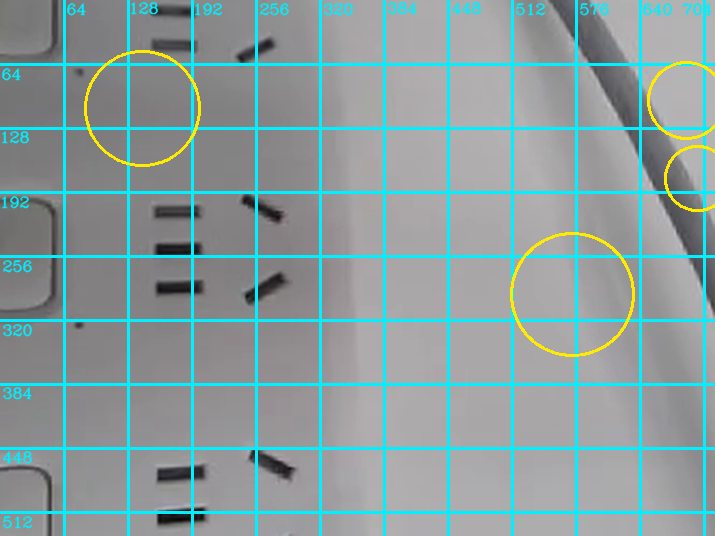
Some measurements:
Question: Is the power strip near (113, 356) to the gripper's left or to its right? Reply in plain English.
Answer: The side of the gripper that the power strip near (113, 356) is on is the left.

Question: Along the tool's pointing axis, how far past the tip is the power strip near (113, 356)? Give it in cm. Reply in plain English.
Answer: The gripper's remaining advance to be level with the power strip near (113, 356) is 4.8 cm.

